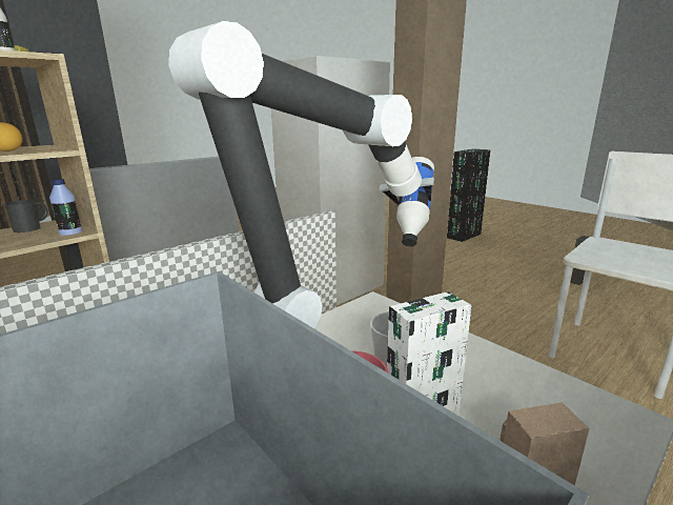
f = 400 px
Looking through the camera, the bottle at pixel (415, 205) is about 32.0 in away.
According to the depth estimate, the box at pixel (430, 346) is 18.6 in from the camera.
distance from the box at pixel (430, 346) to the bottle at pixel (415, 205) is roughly 15.8 in
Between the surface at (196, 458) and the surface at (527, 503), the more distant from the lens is the surface at (196, 458).
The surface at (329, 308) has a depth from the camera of 41.4 in.
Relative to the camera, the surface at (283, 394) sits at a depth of 16.5 in.
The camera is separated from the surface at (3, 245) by 41.9 in.
